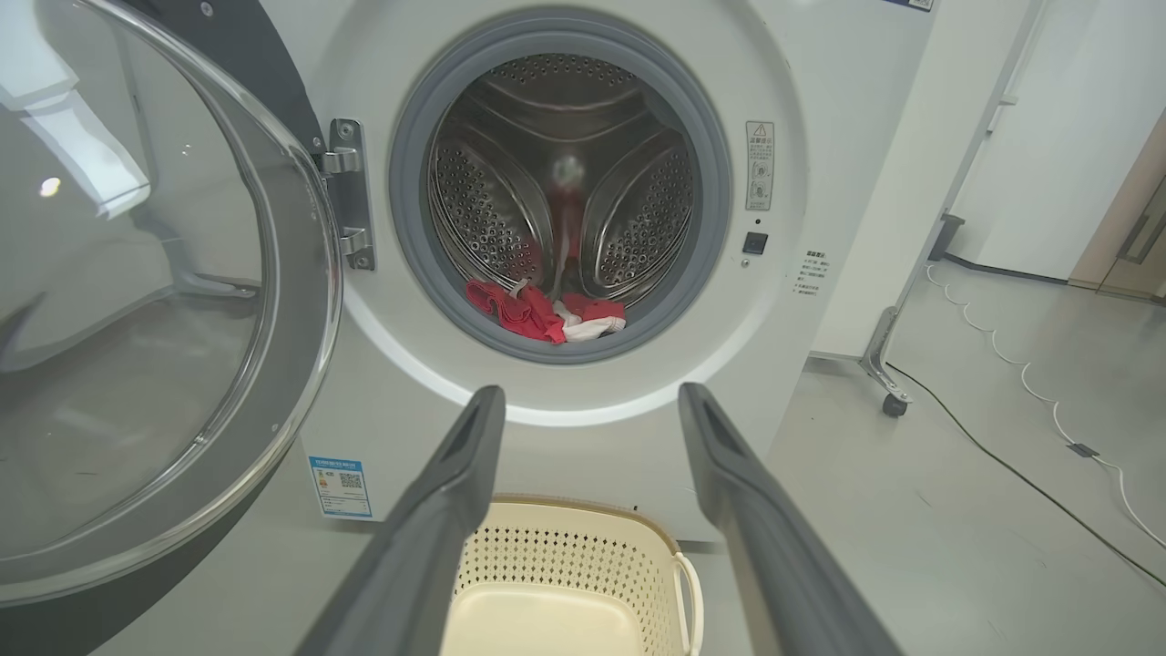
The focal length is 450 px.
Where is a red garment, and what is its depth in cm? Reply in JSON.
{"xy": [593, 308], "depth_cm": 46.7}
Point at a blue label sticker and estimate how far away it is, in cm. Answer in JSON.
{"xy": [338, 475], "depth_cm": 53.3}
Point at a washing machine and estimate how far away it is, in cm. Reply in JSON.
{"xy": [305, 165], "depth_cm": 24.3}
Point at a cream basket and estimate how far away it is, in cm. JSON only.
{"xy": [568, 589], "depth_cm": 52.1}
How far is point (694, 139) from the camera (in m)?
0.383
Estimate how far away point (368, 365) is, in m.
0.458
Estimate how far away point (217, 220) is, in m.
0.261
